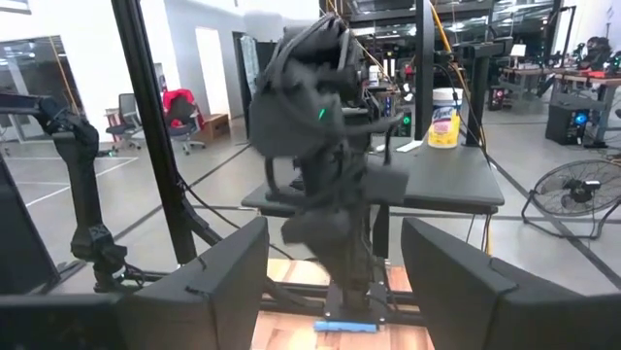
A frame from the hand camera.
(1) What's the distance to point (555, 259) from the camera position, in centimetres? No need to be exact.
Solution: Roughly 211 centimetres.
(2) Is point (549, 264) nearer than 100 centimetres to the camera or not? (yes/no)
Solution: No.
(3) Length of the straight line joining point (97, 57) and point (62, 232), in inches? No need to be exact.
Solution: Roughly 127 inches.
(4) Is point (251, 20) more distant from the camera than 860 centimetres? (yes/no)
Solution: No.
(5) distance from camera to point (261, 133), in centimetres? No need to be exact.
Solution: Roughly 26 centimetres.
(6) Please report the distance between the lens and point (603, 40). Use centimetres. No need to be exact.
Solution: Roughly 447 centimetres.
